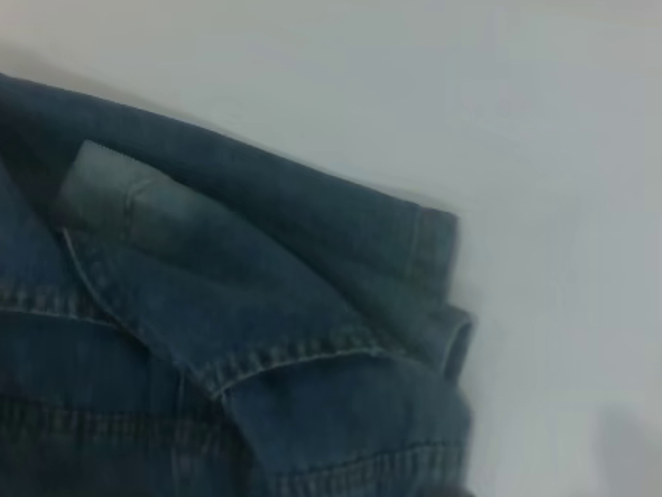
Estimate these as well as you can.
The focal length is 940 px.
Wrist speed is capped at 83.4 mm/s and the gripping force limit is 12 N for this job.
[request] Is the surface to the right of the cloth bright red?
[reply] No, it's pale grey or white.
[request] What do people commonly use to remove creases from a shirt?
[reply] An iron
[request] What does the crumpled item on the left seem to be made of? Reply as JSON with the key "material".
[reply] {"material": "denim"}
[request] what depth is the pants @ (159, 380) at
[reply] I'd estimate 38.1 centimeters.
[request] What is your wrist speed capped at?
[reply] 83.4 mm/s
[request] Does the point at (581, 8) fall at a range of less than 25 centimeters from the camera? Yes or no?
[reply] no
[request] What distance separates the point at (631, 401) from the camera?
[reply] Its depth is about 38.8 centimeters.
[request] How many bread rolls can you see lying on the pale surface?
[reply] None
